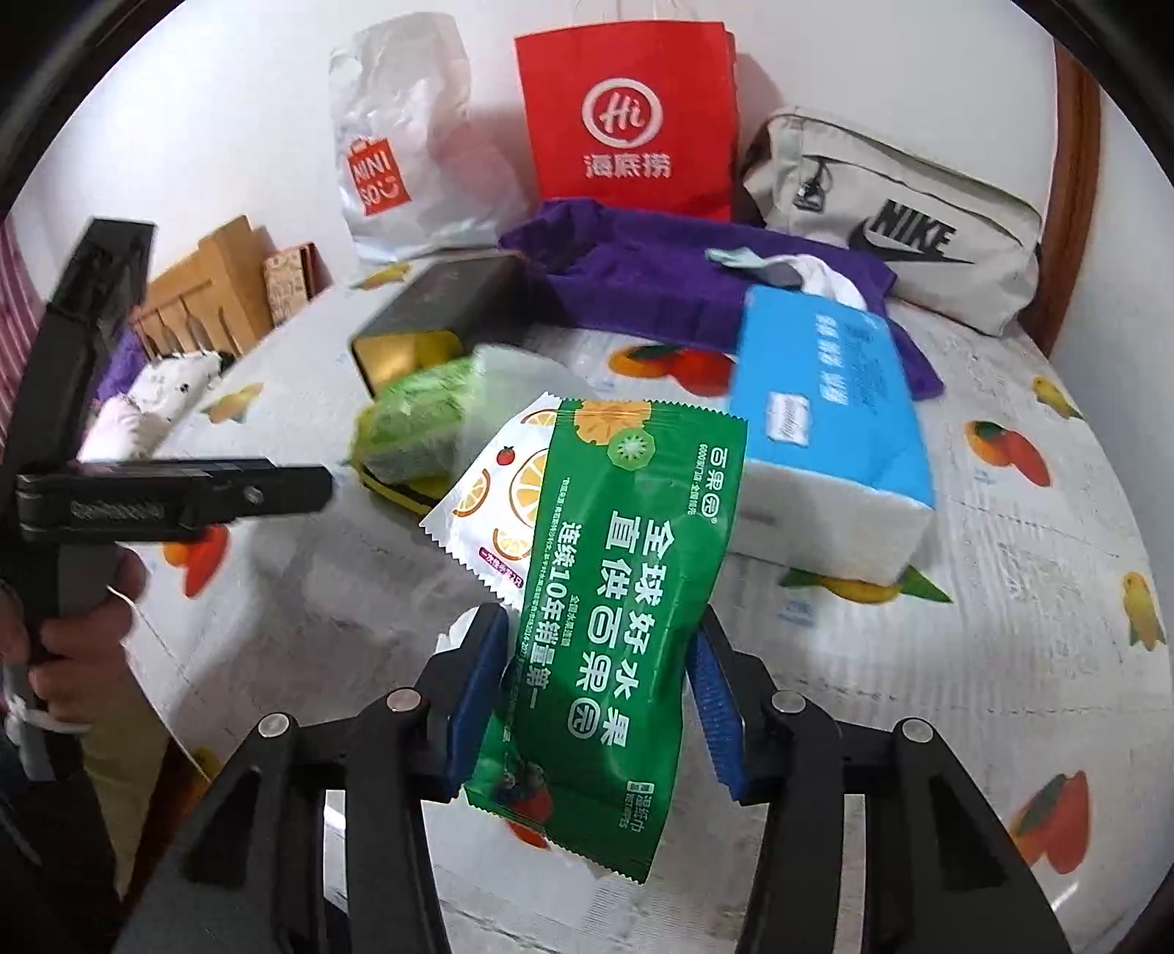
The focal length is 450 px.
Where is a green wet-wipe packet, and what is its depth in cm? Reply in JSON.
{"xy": [580, 750], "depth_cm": 9.5}
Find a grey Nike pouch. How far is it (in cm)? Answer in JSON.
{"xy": [935, 246], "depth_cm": 29.7}
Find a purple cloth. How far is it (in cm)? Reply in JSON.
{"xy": [609, 269], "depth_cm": 37.6}
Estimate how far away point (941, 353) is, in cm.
28.7
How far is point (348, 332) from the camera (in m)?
0.37
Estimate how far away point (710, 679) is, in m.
0.09
